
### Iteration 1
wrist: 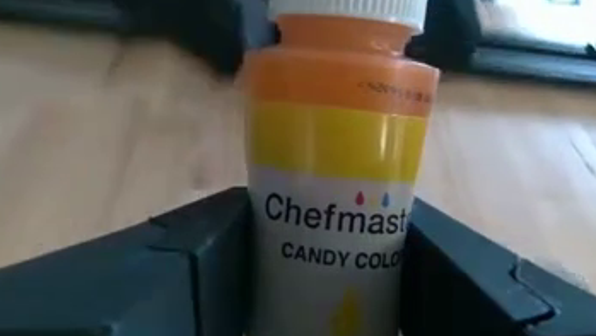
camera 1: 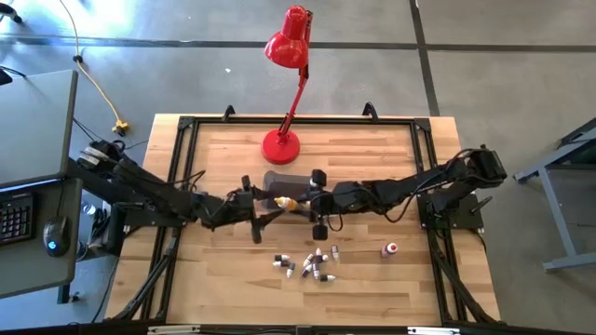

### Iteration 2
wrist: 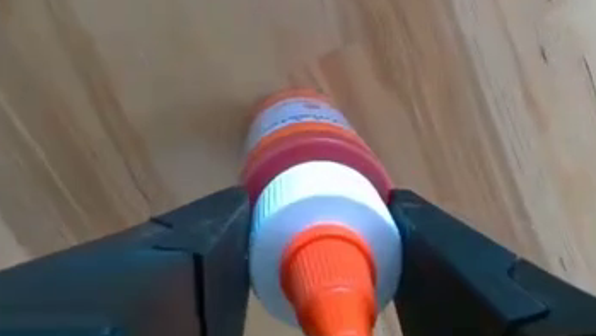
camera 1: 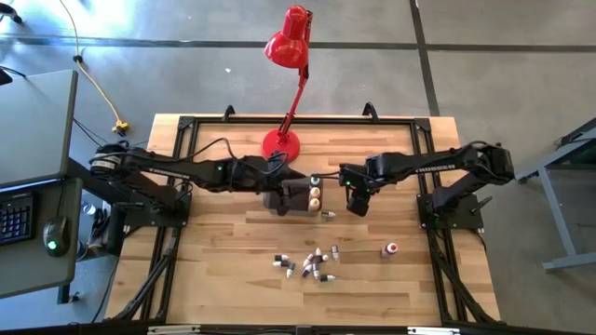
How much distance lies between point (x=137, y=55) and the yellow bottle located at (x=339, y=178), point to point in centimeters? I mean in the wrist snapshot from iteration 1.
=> Around 45.5 centimetres.
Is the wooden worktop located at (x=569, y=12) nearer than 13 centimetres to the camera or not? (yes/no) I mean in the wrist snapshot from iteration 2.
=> No.
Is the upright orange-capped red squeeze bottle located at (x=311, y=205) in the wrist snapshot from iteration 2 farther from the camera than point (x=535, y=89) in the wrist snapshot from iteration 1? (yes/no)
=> No.
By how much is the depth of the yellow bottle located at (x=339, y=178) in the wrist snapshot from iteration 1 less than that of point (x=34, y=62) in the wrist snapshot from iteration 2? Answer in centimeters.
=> 8.5 centimetres.
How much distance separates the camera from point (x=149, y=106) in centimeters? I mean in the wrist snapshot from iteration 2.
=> Around 17.8 centimetres.
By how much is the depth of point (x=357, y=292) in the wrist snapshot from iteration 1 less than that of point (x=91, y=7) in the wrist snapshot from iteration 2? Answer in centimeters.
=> 8.0 centimetres.
